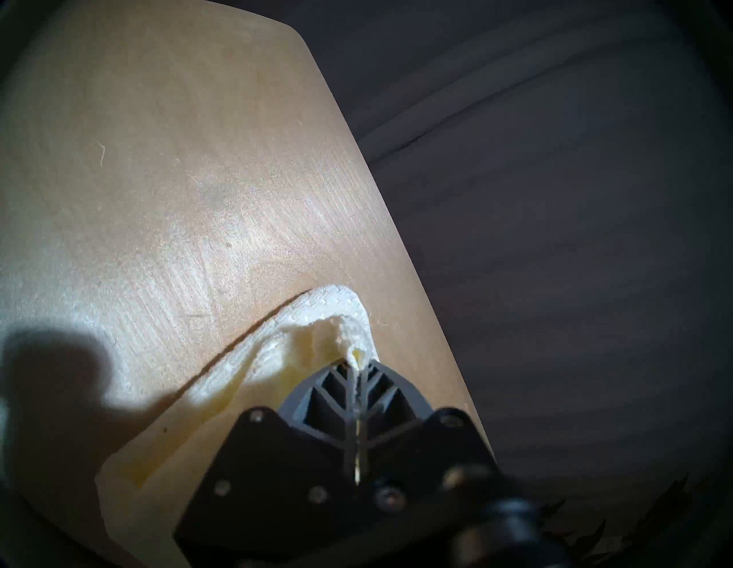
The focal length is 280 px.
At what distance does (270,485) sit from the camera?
56 millimetres

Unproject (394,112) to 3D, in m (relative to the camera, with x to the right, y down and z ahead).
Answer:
(0.092, -0.475, 0.745)

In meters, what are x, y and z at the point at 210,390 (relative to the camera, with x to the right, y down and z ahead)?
(-0.066, 0.047, 0.115)

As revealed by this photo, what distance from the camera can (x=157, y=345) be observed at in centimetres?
10.7

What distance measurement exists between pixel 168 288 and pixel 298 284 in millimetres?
78

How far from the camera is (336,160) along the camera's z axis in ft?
0.842

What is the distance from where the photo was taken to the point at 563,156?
62.5 cm

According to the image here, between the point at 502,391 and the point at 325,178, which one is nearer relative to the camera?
the point at 325,178

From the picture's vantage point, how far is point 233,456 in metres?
0.064

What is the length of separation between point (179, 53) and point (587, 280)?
0.946m

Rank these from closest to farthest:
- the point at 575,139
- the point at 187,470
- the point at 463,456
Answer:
the point at 463,456 → the point at 187,470 → the point at 575,139

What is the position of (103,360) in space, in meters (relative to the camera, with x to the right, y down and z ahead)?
(-0.098, 0.030, 0.089)

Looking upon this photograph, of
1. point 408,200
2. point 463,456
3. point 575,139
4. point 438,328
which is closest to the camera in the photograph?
point 463,456

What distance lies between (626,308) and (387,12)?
1.050 m

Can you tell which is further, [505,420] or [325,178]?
[505,420]

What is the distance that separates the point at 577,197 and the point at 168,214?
853 mm

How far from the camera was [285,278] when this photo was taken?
0.173 m

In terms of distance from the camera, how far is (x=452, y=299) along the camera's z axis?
3.042 ft

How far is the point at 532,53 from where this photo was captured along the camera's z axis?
21.45 inches

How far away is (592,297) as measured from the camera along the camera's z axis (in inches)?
28.10

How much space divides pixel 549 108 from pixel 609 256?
1.361 ft

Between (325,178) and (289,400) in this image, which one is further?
(325,178)

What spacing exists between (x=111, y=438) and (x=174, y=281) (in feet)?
0.230
